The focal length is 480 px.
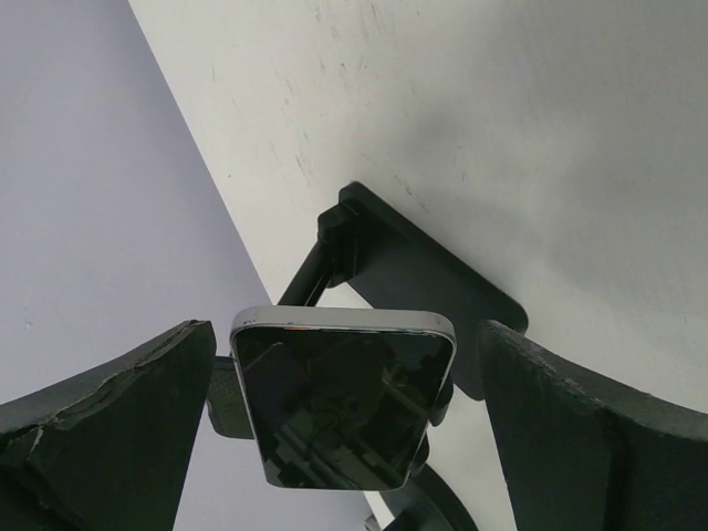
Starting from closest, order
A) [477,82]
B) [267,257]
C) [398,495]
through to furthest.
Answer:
1. [477,82]
2. [398,495]
3. [267,257]

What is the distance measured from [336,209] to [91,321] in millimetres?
290

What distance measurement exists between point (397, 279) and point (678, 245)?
0.435 feet

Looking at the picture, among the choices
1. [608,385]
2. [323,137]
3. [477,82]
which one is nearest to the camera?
[608,385]

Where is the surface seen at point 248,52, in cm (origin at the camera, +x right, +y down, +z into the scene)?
(-6.2, -12.4, 28.0)

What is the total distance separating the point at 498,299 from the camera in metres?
0.199

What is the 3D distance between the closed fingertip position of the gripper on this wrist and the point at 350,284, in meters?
0.140

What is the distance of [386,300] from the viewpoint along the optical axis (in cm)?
26.4

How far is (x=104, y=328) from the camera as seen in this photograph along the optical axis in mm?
425

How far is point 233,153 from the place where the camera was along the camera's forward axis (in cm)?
36.6

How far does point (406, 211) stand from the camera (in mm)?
230

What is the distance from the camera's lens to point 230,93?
0.322m

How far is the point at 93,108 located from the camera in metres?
0.414

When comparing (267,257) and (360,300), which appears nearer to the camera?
(360,300)

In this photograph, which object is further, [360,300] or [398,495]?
[398,495]

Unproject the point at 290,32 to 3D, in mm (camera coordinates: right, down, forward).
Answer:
(-32, -117, 241)

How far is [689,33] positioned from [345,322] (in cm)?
11.1

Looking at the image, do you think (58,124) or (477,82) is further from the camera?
(58,124)

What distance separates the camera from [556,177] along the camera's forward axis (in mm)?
156

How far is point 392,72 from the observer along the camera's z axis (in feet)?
0.642

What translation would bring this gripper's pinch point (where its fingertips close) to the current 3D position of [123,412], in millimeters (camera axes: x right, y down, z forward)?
(-41, 8, -59)

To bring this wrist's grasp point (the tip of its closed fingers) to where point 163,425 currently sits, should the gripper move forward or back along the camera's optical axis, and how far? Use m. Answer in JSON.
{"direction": "back", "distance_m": 0.040}

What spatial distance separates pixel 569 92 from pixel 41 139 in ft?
1.361

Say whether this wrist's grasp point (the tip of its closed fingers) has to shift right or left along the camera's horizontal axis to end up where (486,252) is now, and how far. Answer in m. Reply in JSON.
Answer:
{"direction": "right", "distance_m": 0.058}

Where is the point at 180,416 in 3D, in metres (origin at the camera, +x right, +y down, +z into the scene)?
(-0.044, 0.038, 0.119)

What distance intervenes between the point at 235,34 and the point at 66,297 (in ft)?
0.888
